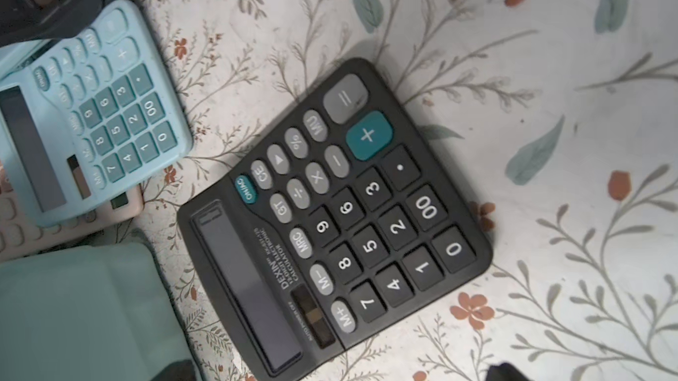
Operator: Left or right: which direction should I push the teal calculator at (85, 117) to widen its gap from the photo's centre line?
A: right
B: left
Robot: B
Operator: In which direction, left or right, would the teal calculator travel across the frame if it were brought toward the middle?
A: left
B: right
Robot: B
